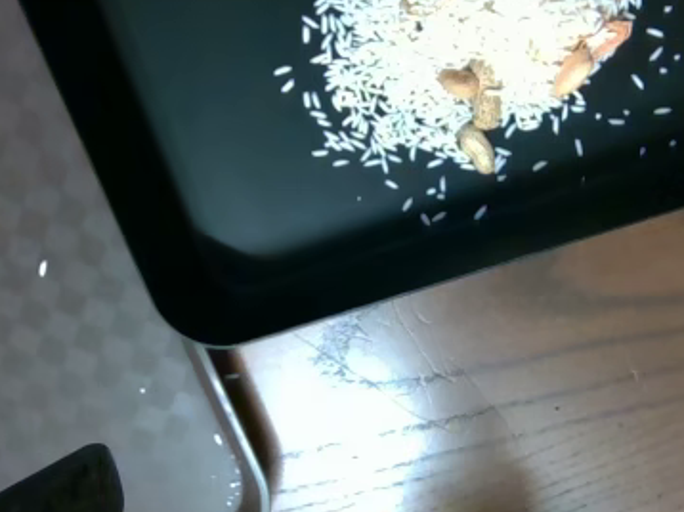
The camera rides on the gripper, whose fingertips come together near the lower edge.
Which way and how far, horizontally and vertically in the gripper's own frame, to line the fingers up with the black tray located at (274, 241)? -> left 0.052 m and down 0.025 m
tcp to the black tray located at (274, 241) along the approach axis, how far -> 0.167 m
